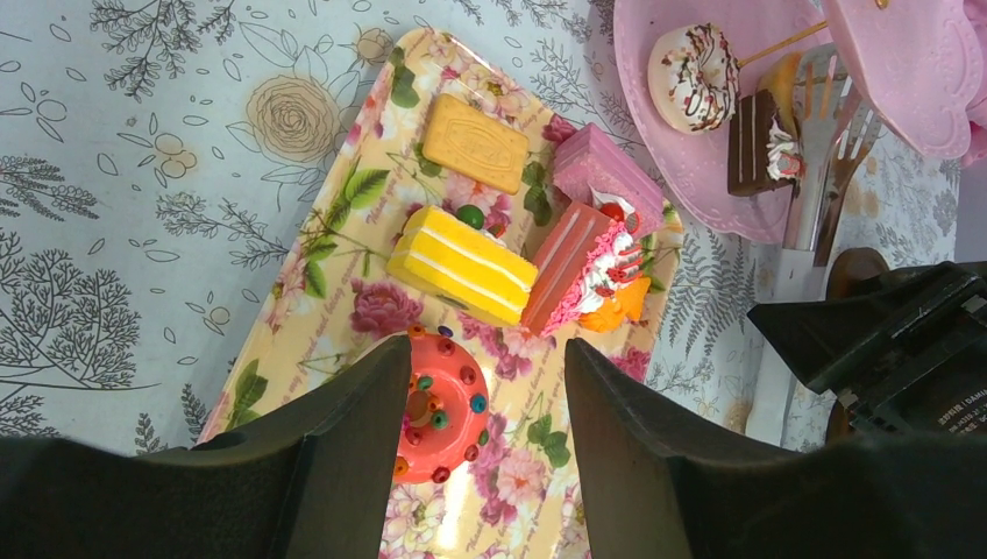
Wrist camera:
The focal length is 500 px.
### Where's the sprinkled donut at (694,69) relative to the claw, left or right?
right

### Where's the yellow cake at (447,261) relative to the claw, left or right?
left

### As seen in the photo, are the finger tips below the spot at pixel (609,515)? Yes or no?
no

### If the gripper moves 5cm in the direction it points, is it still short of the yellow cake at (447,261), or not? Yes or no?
yes

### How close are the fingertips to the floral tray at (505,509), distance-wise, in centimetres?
15.7cm

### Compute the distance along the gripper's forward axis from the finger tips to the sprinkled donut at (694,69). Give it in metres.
0.218m

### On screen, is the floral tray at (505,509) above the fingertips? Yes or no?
no

